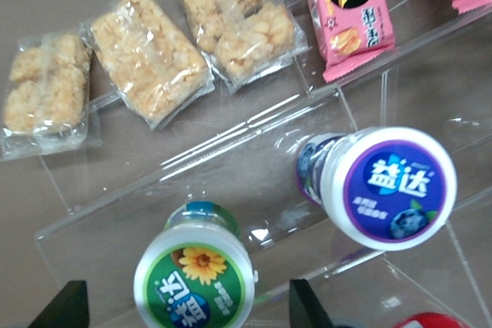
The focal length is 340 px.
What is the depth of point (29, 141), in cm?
26.4
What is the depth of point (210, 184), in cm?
31.5
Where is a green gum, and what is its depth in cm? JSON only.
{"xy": [194, 285], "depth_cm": 15.0}
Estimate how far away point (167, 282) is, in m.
0.151
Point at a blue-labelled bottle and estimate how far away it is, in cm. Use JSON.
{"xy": [388, 187], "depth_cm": 14.6}
